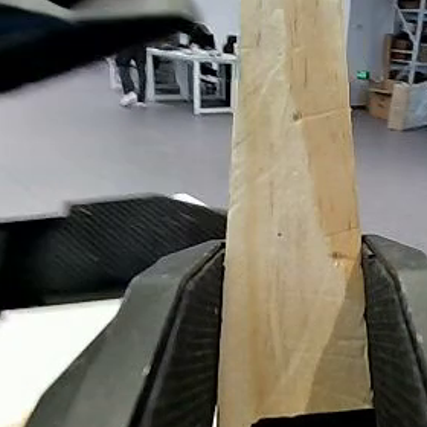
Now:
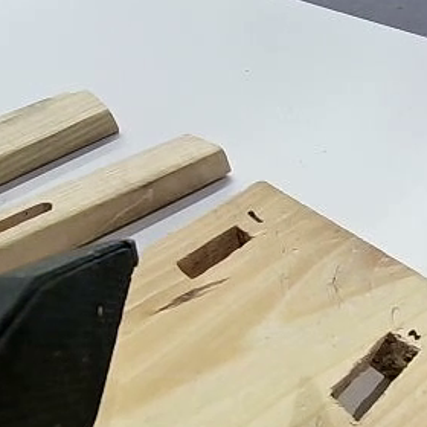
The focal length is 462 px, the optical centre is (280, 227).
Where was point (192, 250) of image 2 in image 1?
out of view
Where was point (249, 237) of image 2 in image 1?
out of view
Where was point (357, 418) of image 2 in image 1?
out of view
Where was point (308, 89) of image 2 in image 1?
hidden
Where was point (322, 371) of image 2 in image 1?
out of view
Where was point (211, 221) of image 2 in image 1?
out of view
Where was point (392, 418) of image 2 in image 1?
out of view
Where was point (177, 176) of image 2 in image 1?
out of view
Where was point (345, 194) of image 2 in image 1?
out of view
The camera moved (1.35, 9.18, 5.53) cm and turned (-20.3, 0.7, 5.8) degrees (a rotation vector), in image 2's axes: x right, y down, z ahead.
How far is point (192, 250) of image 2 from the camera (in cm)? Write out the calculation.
Match in image 1: out of view, so can't triangulate
Depth ≈ 20.4 cm
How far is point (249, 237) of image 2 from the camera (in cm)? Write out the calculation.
Match in image 1: out of view, so can't triangulate
Depth ≈ 21.1 cm
